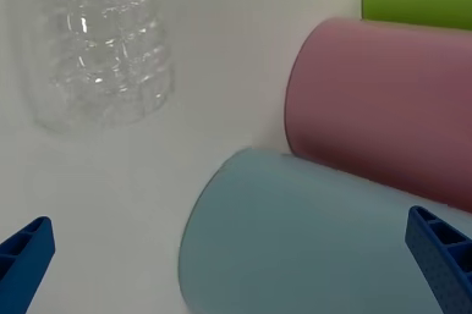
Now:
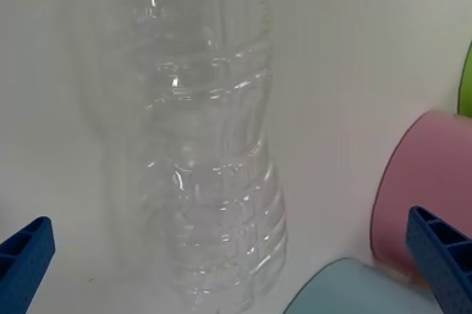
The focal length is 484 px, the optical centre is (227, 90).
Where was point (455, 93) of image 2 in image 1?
[358, 5]
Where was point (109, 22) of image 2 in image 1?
out of view
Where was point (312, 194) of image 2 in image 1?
[220, 77]
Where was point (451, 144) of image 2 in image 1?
[349, 39]
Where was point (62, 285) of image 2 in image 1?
out of view
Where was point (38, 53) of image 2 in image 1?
out of view
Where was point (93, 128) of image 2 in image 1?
out of view
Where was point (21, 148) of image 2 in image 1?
out of view
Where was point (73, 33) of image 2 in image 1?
out of view
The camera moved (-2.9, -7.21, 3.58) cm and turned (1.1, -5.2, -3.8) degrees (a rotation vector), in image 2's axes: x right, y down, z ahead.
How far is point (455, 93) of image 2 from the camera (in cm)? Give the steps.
In image 1: (358, 5)
Lens distortion: small
Without the rotation = (358, 5) rotated by (-1.1, 5.2, 3.8) degrees = (411, 23)
Disparity in y = 23 - 93 = -70 px
Pixels from centre = 23 - 90 = -67 px
Depth = (focal length * move down - pixels from centre * move ahead) / disparity = (484 * (-7.21) - (-67) * 3.58) / (-70) = (-3489.64 - (-239.86)) / (-70) = -3249.78 / (-70) = 46.4 cm
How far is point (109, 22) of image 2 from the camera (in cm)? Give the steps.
In image 1: out of view, so can't triangulate
Depth ~ 18.6 cm
